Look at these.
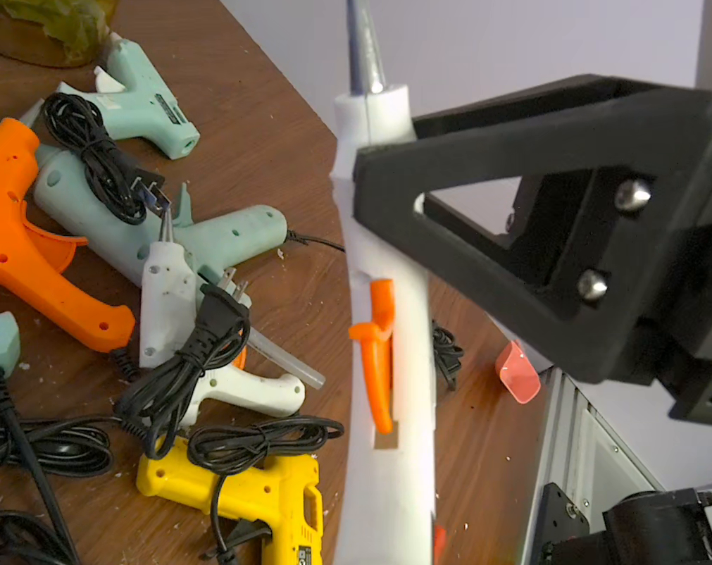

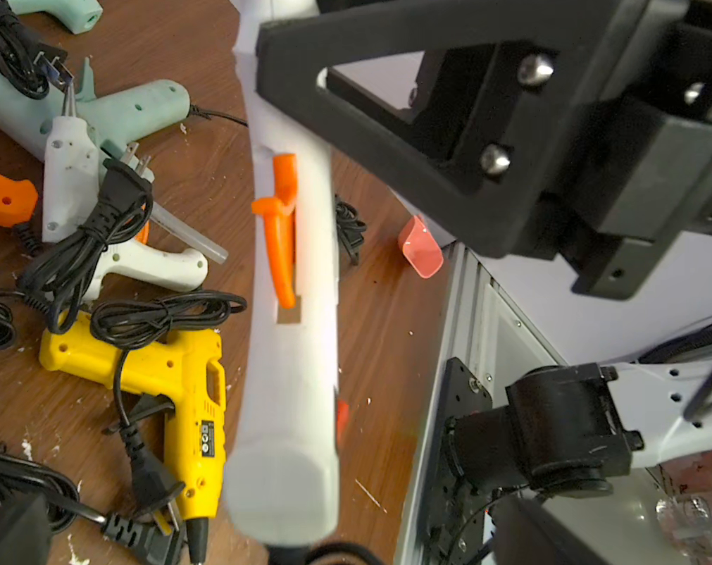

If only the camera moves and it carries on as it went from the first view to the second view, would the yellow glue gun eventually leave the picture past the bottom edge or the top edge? the top edge
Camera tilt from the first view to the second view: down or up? down
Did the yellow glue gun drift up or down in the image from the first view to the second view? up
